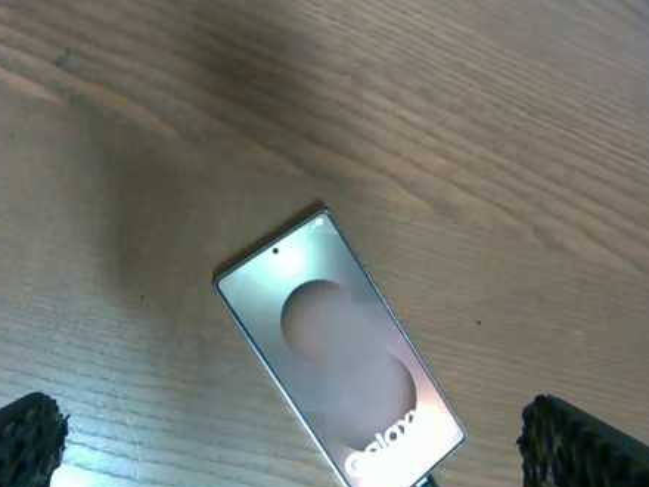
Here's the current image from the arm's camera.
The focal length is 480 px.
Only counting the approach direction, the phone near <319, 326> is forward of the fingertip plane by six inches.
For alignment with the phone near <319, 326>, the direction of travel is right.
